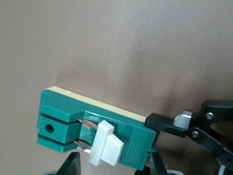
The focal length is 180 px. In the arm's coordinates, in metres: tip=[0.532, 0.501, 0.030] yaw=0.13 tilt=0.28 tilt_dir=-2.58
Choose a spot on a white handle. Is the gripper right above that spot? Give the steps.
White handle: pixel (106, 144)
Going straight down, the gripper lands at: (116, 159)
Gap right in the picture ≈ -0.004 m
Gap up in the picture ≈ 0.023 m
Picture right, in the arm's axes = (cos(yaw), sin(yaw)) = (cos(0.13), sin(0.13)) = (0.992, 0.130)
Picture up, in the arm's axes = (-sin(yaw), cos(yaw)) = (-0.130, 0.992)
Move = gap right × picture right + gap up × picture up = -0.004 × (0.992, 0.130) + 0.023 × (-0.130, 0.992) = (-0.007, 0.022) m
Goal = tip + move = (0.532, 0.501) + (-0.007, 0.022) = (0.525, 0.523) m
Length of the move = √((-0.007)² + 0.022²) = 0.023 m
Lined up (within 0.02 m)? 0.023 ≥ 0.02, so no
